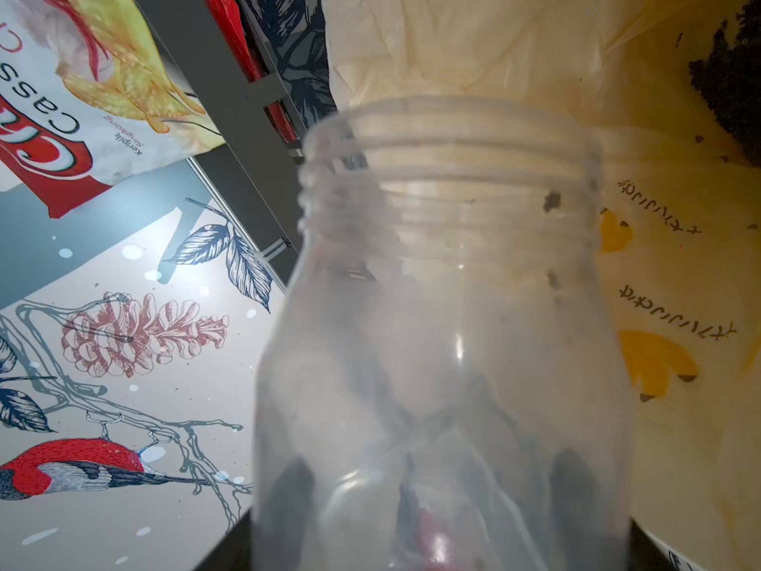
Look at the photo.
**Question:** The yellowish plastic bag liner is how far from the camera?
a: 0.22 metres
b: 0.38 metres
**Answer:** a

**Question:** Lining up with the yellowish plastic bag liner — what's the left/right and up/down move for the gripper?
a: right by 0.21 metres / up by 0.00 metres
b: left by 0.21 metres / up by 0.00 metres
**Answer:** a

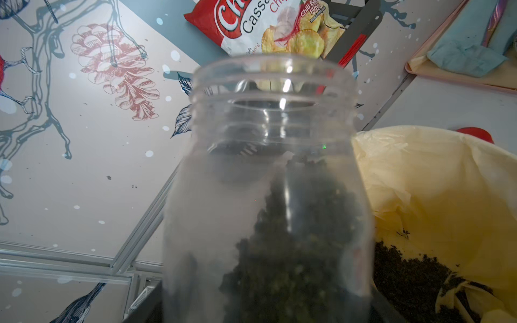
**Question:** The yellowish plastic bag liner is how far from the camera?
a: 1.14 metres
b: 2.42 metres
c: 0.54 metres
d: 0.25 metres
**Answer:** d

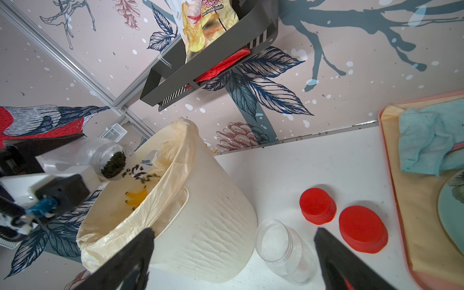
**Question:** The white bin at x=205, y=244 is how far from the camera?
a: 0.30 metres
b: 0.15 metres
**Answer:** a

